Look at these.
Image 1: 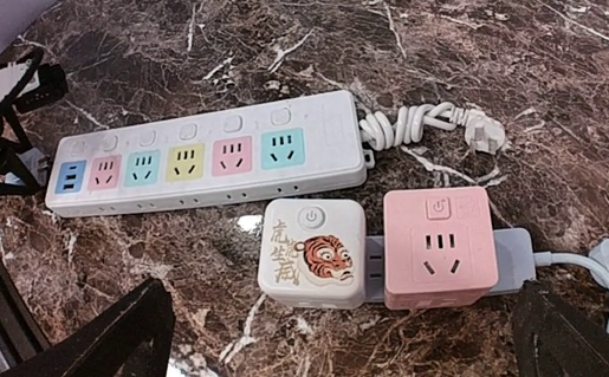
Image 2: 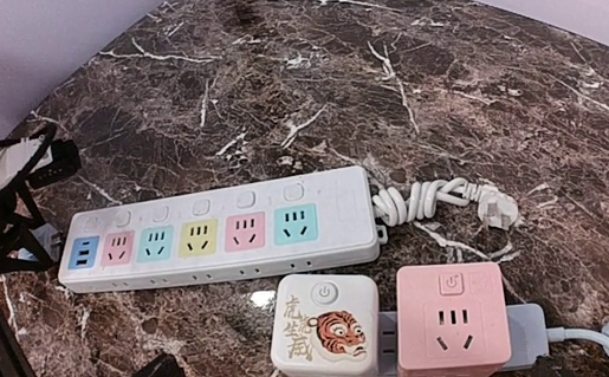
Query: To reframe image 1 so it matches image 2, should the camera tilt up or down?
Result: up
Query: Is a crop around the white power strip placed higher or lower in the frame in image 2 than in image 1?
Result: lower
